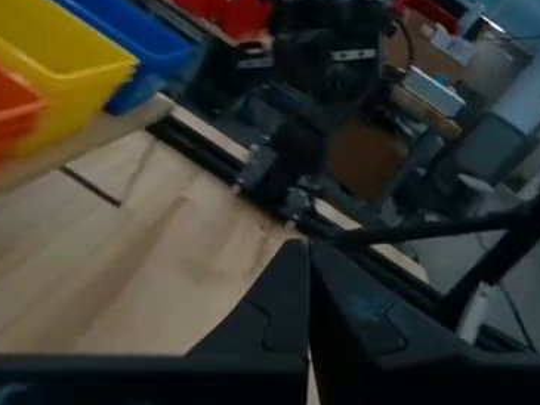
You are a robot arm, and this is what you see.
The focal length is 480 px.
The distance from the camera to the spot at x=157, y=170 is 0.715 m.
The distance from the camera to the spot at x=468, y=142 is 3.187 m.
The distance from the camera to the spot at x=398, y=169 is 2.532 m.
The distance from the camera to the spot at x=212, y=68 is 2.724 m.
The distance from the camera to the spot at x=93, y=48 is 0.363 m.
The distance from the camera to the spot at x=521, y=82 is 5.274 m.
